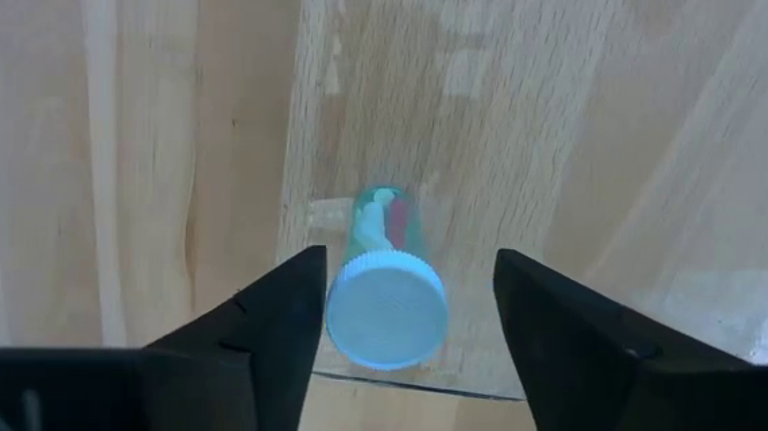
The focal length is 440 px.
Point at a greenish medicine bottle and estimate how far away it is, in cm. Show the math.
Pixel: (387, 299)
Endpoints: (340, 266), (445, 295)
Apparent span = √((445 − 340)² + (295 − 266)²) = 109 px
True span ≈ 2.3 cm
Distance = focal length × true span / apparent span = 440 × 2.3 / 109 = 9.3 cm
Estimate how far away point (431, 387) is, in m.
0.17
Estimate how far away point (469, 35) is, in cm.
13.5
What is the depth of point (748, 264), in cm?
15.9
